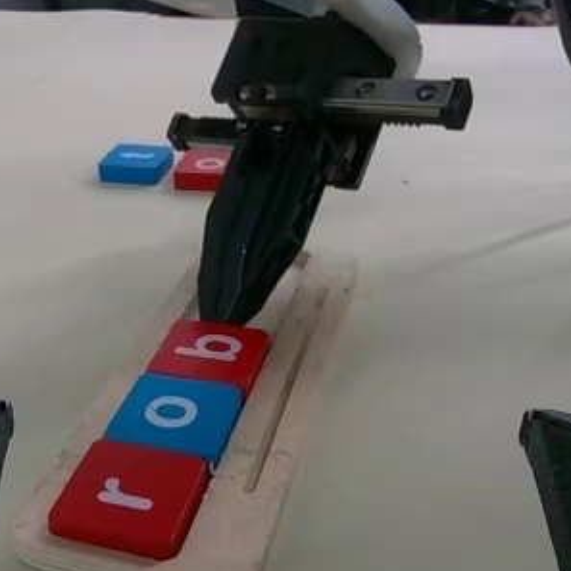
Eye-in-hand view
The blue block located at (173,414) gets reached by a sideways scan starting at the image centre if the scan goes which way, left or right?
Left
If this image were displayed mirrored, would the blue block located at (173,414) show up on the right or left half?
Right
